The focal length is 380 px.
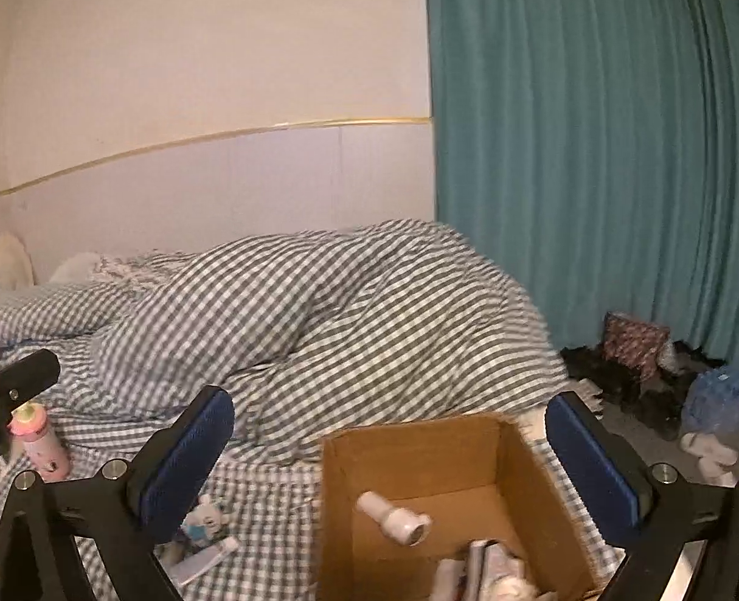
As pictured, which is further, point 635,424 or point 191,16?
point 635,424

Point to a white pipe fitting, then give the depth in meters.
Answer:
(395, 519), 0.406 meters

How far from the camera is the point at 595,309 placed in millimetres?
1630

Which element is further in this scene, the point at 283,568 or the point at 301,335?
the point at 301,335

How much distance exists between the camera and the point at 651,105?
122.0 centimetres

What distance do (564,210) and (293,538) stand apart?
1547 mm

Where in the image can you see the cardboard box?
(343, 513)

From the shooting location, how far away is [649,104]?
1.218 m

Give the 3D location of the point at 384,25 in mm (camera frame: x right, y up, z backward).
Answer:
(38, 982, -1083)

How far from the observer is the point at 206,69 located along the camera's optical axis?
3.646ft

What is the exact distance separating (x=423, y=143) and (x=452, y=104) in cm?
20.6

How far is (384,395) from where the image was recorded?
52.8 cm

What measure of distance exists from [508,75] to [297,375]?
1346 mm

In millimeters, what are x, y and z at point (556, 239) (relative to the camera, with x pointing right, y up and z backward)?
(809, 258, -1476)

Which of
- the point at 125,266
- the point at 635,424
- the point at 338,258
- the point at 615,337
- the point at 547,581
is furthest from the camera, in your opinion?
the point at 615,337

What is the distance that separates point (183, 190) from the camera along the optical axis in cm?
126.8

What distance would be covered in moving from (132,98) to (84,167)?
37.3 cm

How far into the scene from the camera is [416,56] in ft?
3.718

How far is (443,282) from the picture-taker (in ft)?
2.006
